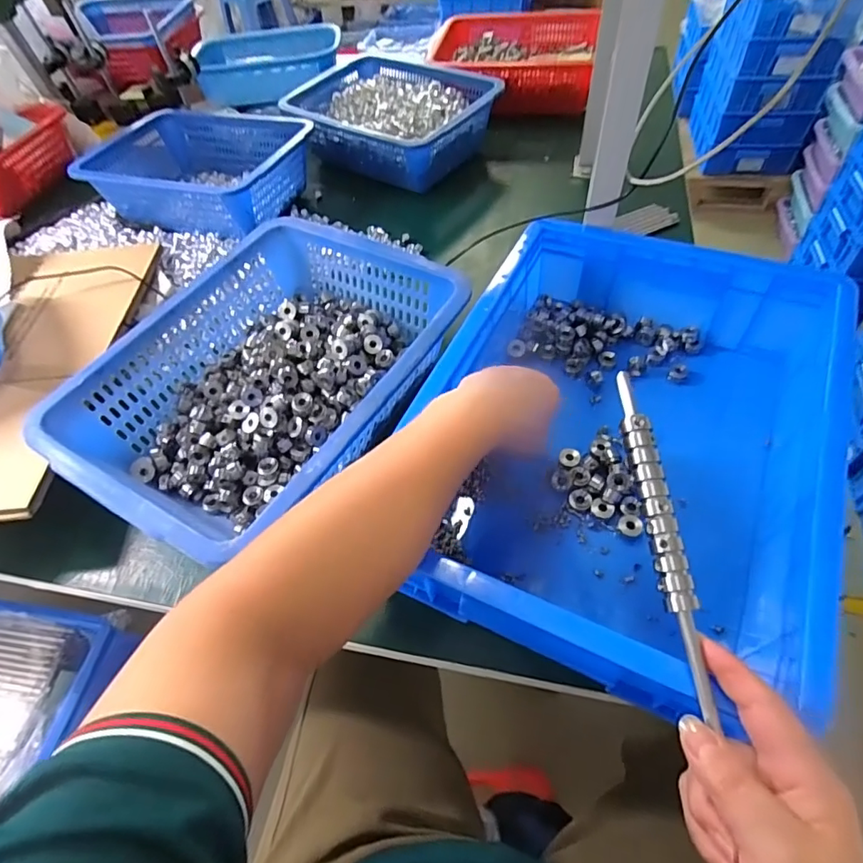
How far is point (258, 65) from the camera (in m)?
0.948
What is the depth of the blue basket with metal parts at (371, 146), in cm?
84.5
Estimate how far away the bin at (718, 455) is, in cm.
45.7
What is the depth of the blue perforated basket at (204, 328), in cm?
51.1
